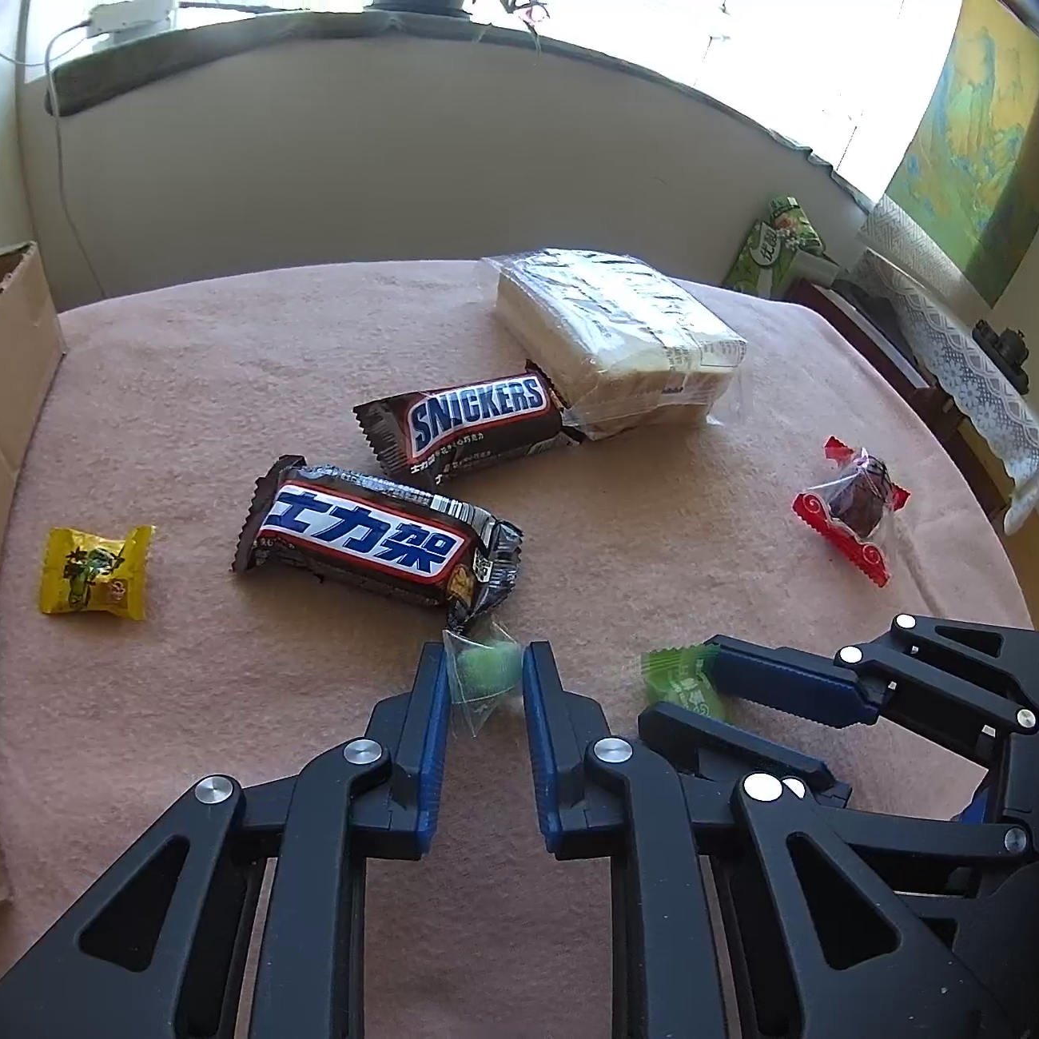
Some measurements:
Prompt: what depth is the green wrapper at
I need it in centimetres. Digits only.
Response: 13.1

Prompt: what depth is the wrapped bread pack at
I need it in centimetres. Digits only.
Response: 16.7

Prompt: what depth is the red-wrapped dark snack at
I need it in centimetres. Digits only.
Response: 17.3

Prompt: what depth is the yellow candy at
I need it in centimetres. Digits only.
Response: 11.0

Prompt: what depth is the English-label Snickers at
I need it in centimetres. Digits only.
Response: 15.5

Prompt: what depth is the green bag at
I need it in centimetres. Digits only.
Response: 68.8

